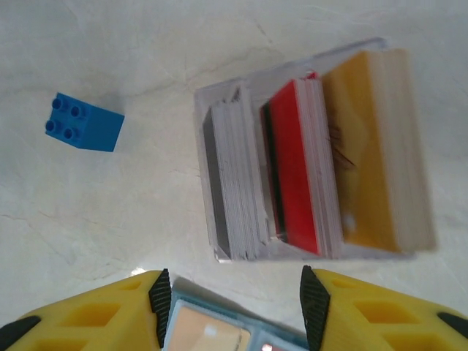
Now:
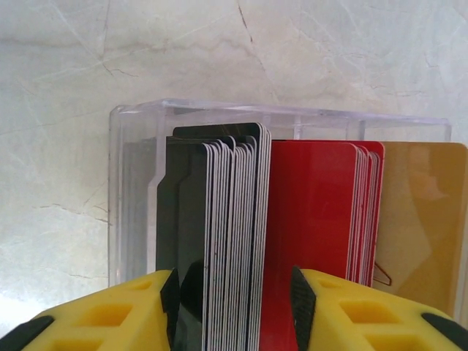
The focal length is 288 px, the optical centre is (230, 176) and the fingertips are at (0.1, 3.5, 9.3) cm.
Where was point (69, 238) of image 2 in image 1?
[183, 188]
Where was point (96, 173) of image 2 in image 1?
[191, 148]
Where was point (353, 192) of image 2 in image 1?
[301, 107]
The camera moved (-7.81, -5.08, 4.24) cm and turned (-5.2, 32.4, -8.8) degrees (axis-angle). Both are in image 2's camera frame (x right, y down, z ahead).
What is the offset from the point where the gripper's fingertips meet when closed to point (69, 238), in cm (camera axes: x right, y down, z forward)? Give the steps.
Match in image 1: (183, 188)
Lens distortion: small
With the camera's turn undone = (183, 188) rotated by (5.2, -32.4, 8.8) degrees = (-25, 135)
Parallax in y = 135 - 238 = -103 px
Pixels from centre = 135 - 176 = -41 px
Depth = (focal length * move down - pixels from centre * move ahead) / parallax = (288 * (-5.08) - (-41) * 4.24) / (-103) = (-1463.04 - (-173.84)) / (-103) = -1289.2 / (-103) = 12.5 cm
Right of the camera = (x - centre x) * depth / focal length = (69 - 230) * 12.5 / 288 = -7.0 cm
Down from the camera = (y - centre y) * depth / focal length = (238 - 176) * 12.5 / 288 = 2.7 cm
From the fingertips = (right, down, depth) - fingertips = (-7.0, 2.7, 12.5) - (0.1, 3.5, 9.3) = (-7.1, -0.8, 3.2) cm
Between the fingers? no
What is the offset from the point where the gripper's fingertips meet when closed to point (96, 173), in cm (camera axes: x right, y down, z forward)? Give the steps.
Match in image 1: (191, 148)
Lens distortion: small
With the camera's turn undone = (191, 148) rotated by (5.2, -32.4, 8.8) degrees = (-5, 86)
Parallax in x = -5 - 96 = -101 px
Pixels from centre = -5 - 230 = -235 px
Depth = (focal length * move right - pixels from centre * move ahead) / parallax = (288 * (-7.81) - (-235) * 4.24) / (-101) = (-2249.28 - (-996.4)) / (-101) = -1252.88 / (-101) = 12.4 cm
Right of the camera = (x - centre x) * depth / focal length = (96 - 230) * 12.4 / 288 = -5.8 cm
Down from the camera = (y - centre y) * depth / focal length = (173 - 176) * 12.4 / 288 = -0.1 cm
From the fingertips = (right, down, depth) - fingertips = (-5.8, -0.1, 12.4) - (0.1, 3.5, 9.3) = (-5.9, -3.6, 3.1) cm
Between the fingers? no
